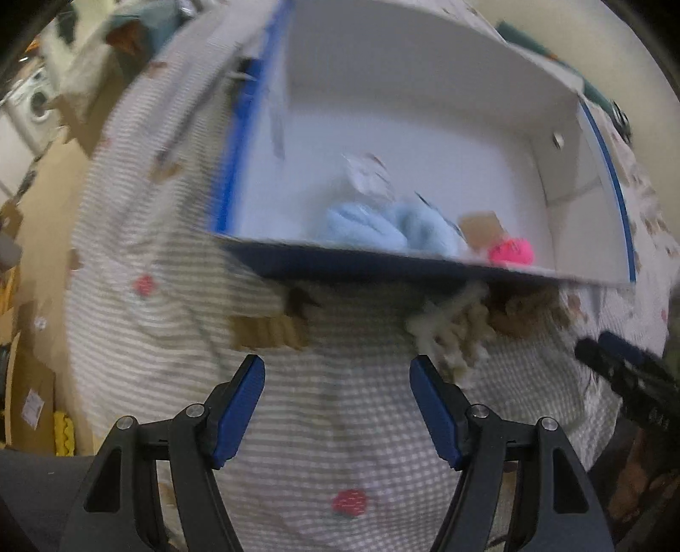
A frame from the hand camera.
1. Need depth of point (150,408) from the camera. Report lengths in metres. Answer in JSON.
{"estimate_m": 0.138}
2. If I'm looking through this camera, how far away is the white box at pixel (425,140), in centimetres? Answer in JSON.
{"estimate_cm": 23.1}
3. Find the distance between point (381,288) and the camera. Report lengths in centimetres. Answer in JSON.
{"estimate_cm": 19.9}
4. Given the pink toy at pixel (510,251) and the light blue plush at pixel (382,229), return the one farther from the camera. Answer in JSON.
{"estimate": "pink toy"}
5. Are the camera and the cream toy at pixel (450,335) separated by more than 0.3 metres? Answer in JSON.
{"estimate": false}
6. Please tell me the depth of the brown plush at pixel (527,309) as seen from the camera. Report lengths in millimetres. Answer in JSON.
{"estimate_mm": 206}
